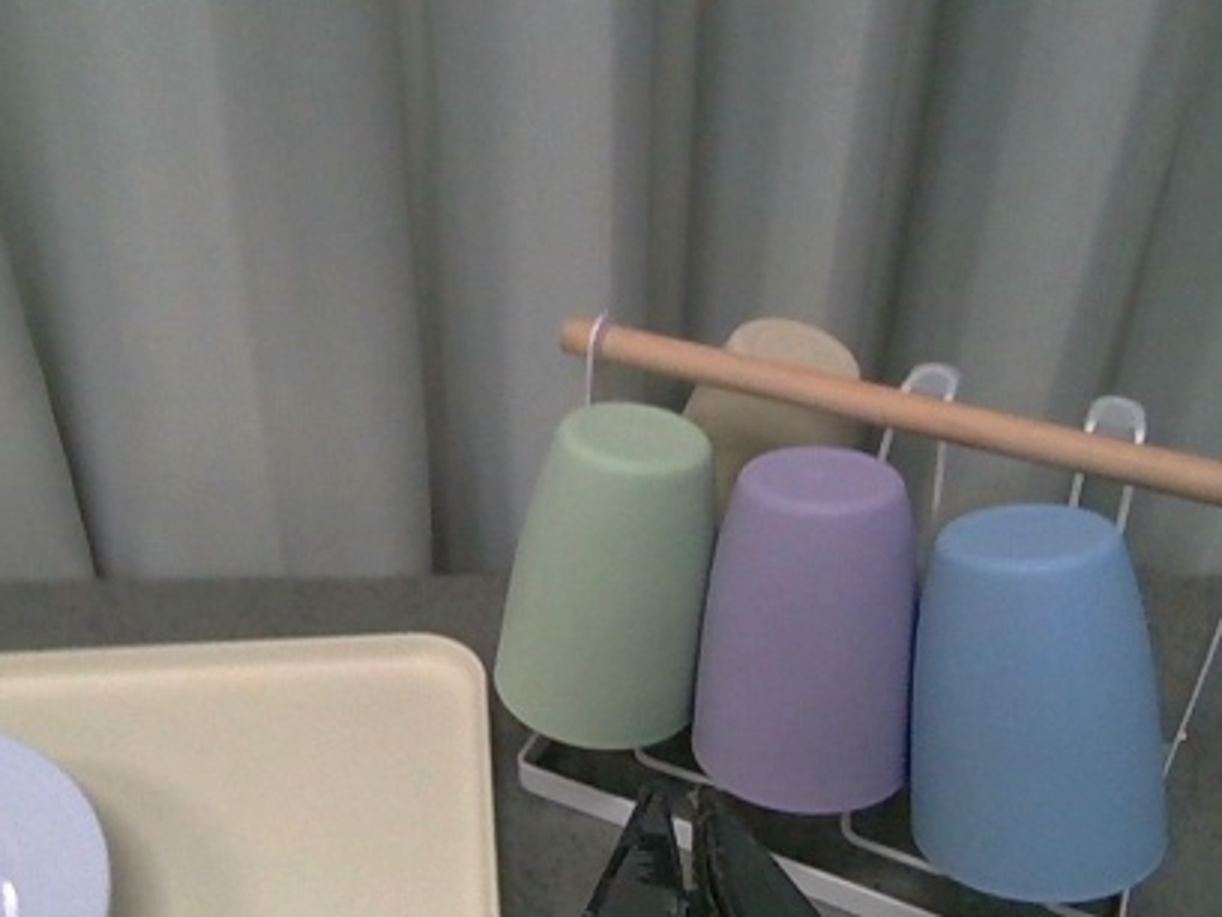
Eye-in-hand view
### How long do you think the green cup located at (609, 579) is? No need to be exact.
Roughly 0.12 metres

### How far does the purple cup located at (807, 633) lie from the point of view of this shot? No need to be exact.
Roughly 0.37 metres

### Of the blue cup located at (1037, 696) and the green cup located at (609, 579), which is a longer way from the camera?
The green cup

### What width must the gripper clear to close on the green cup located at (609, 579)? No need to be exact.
Roughly 0.07 metres

